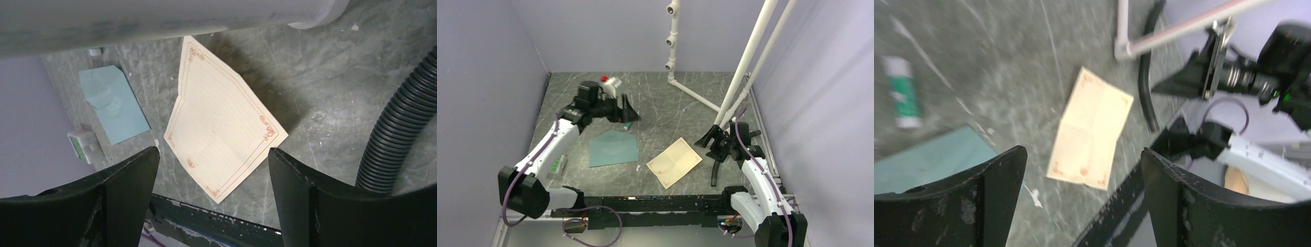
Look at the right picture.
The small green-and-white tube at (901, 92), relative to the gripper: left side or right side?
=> Left.
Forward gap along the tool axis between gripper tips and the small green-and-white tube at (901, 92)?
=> 10.7 centimeters.
